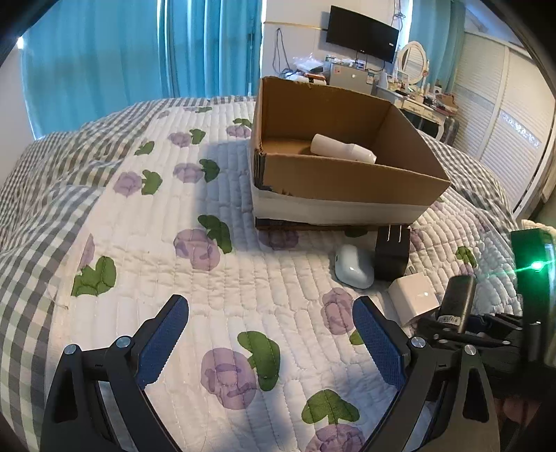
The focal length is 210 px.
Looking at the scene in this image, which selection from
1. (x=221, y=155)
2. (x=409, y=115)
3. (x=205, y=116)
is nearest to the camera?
(x=221, y=155)

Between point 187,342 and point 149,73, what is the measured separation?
199.0 centimetres

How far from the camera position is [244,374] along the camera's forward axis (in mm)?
131

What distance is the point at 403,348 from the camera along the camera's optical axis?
6.1 centimetres

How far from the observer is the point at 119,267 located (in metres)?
0.130

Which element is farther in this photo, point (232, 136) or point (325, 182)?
point (232, 136)

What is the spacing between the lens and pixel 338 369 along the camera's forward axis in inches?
5.79

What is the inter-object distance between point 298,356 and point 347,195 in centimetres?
14.5

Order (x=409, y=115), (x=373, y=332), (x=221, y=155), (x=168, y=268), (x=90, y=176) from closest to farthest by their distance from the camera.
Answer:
1. (x=373, y=332)
2. (x=168, y=268)
3. (x=90, y=176)
4. (x=221, y=155)
5. (x=409, y=115)

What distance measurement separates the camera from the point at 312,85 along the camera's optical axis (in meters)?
0.245

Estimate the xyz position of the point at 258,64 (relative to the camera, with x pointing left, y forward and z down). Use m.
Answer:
(0.106, 1.522, -1.624)

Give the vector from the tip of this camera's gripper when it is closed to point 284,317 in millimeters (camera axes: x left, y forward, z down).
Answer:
(-14, 47, 34)

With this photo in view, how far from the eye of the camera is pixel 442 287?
0.670ft

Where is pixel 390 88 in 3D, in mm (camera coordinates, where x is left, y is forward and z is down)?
(-1122, 1381, -1385)

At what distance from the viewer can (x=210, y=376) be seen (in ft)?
0.405

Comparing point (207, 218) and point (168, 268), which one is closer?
point (168, 268)

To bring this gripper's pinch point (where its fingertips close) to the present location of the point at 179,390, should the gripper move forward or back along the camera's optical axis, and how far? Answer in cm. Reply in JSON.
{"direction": "back", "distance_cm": 2.1}

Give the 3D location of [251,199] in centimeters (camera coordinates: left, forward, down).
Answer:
(2.2, 25.9, -4.7)

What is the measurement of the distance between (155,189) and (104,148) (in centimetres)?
15.8

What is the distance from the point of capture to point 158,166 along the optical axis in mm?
239

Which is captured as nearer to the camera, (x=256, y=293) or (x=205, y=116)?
(x=256, y=293)

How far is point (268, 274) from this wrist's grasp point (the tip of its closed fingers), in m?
0.075

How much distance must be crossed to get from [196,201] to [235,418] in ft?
0.683

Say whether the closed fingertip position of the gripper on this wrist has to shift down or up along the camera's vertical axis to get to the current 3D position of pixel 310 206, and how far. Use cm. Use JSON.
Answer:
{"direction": "up", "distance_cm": 6.5}

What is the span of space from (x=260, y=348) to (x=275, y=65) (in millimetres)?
2149

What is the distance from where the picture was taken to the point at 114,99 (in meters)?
0.837

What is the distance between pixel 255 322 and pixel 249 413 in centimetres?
7.7
